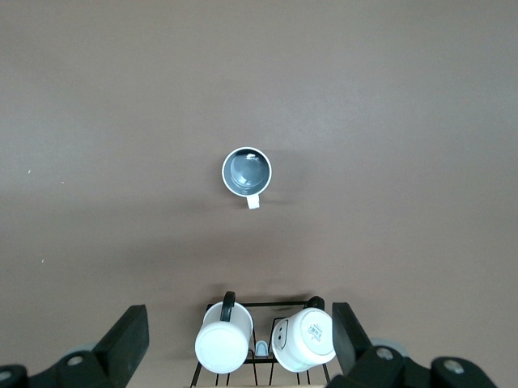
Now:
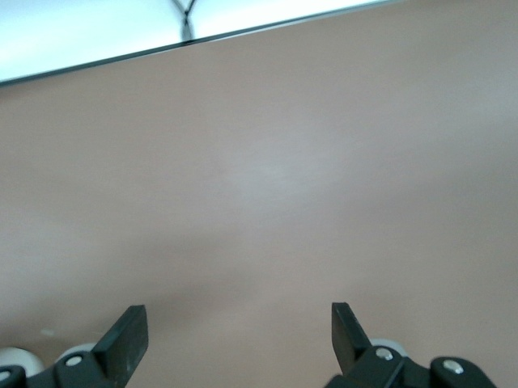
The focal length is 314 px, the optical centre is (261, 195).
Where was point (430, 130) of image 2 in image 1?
[377, 87]
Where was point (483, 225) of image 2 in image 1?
[402, 187]
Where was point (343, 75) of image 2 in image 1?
[306, 16]
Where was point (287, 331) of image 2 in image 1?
[201, 222]
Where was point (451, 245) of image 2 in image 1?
[364, 196]
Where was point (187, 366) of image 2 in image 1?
[121, 223]
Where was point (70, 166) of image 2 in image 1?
[62, 47]
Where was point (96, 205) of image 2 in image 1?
[77, 83]
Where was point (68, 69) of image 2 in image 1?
out of view
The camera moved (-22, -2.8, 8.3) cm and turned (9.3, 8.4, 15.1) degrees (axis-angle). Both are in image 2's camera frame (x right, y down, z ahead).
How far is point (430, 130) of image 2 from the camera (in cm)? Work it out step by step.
Same point in image 1: (377, 87)
Lens distortion: small
With the camera's turn undone = (377, 87) rotated by (-9.3, -8.4, -15.1) degrees = (301, 125)
Disparity in x = 301 - 430 = -129 px
Pixels from centre = 301 - 261 = 40 px
Depth = (focal length * move right - pixels from centre * move ahead) / disparity = (314 * (-22) - 40 * 8.3) / (-129) = (-6908 - 332) / (-129) = -7240 / (-129) = 56.1 cm
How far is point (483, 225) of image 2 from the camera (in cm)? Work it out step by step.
Same point in image 1: (402, 187)
Lens distortion: small
With the camera's turn undone = (402, 187) rotated by (-9.3, -8.4, -15.1) degrees = (350, 208)
Disparity in x = 350 - 483 = -133 px
Pixels from centre = 350 - 261 = 89 px
Depth = (focal length * move right - pixels from centre * move ahead) / disparity = (314 * (-22) - 89 * 8.3) / (-133) = (-6908 - 738.7) / (-133) = -7646.7 / (-133) = 57.5 cm
